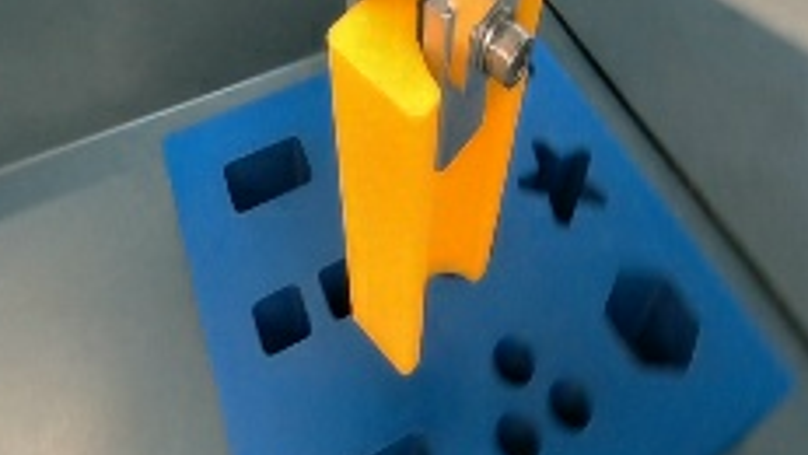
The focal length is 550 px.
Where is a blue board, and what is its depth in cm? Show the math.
Pixel: (599, 365)
Endpoints: (221, 405), (721, 286)
Size in pixels = sqrt((721 - 221)^2 + (405 - 286)^2) = 514 px
True size: about 23.3 cm
Depth = focal length * true size / size in pixels = 550 * 23.3 / 514 = 24.9 cm
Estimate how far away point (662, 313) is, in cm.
26.9
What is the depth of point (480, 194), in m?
0.18
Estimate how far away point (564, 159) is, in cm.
29.9
